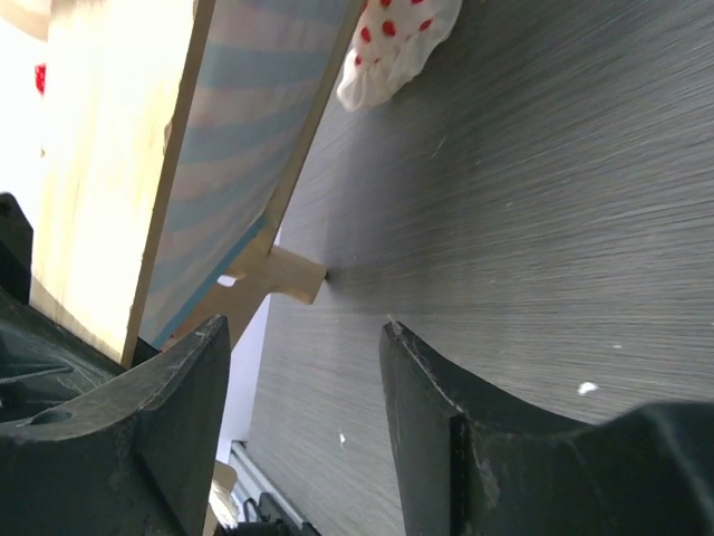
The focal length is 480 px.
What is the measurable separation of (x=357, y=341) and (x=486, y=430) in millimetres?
432

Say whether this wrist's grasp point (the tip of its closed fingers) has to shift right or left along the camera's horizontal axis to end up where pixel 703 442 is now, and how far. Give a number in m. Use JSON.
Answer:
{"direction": "right", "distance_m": 0.041}

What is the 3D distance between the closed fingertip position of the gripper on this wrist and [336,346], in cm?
39.4

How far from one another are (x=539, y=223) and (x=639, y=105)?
0.081m

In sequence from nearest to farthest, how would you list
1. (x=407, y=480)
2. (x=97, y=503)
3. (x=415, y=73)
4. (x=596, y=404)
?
(x=97, y=503) → (x=407, y=480) → (x=596, y=404) → (x=415, y=73)

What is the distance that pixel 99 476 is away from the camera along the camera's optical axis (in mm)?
55

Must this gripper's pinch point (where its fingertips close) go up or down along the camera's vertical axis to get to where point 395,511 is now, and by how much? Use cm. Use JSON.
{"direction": "down", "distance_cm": 17.3}

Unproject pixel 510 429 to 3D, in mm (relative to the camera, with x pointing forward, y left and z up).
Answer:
(68, -21, -22)

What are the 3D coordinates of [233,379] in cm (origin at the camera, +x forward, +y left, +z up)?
(82.2, 21.5, -19.3)

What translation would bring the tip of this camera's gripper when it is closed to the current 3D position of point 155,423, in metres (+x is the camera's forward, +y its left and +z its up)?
(-0.073, 0.016, -0.005)

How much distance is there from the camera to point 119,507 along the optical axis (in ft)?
0.201

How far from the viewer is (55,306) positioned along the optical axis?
205mm

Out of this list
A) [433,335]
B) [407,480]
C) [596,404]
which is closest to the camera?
[407,480]

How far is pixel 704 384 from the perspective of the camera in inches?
8.40

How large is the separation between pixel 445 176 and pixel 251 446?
21.06 inches

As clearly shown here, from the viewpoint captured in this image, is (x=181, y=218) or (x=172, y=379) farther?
(x=181, y=218)

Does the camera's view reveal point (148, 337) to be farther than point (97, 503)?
Yes

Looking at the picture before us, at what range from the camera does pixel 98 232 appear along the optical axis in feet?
0.607

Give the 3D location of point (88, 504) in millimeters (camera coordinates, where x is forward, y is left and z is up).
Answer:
(55, 32, -29)

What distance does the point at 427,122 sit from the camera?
1.499 feet

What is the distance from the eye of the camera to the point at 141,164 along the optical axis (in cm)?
17.0

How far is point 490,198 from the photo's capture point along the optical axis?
1.176 feet

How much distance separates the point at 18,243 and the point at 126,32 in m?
0.128

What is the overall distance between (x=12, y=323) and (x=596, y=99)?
0.327 metres

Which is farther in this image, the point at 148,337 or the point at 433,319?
the point at 433,319

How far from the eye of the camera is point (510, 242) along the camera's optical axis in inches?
13.03

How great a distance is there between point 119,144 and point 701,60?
0.869ft
